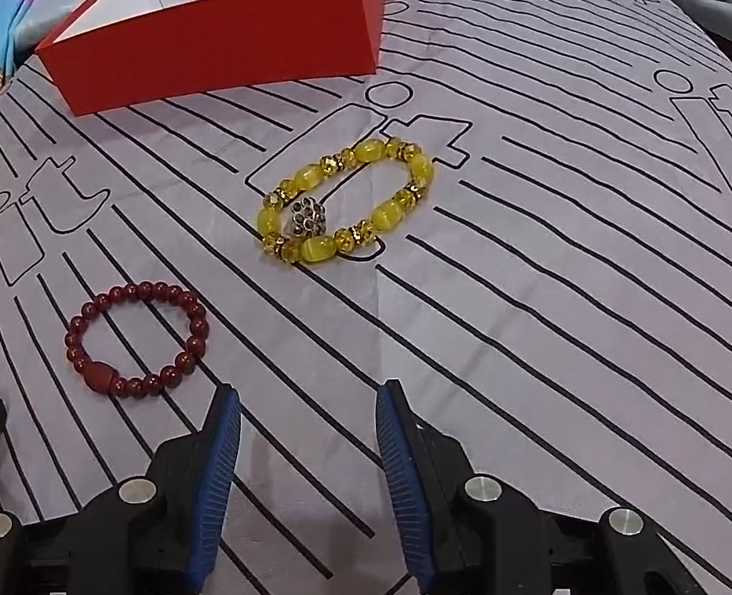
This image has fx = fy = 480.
Q: Is pixel (41, 279) more than 0.1 m from where the picture was taken? True or false?
A: True
Q: Is pixel (24, 453) more than 0.3 m from where the picture was taken? True or false?
A: False
Q: Is pixel (576, 560) more than 0.03 m from where the picture was taken? True or false?
A: True
Q: Is pixel (374, 187) more than 0.53 m from where the picture was taken? True or false?
A: False
Q: Is pixel (282, 162) more than 0.1 m from where the picture was taken? True or false?
A: True
Q: Is pixel (227, 68) more than 0.1 m from where the picture was taken? True or false?
A: True
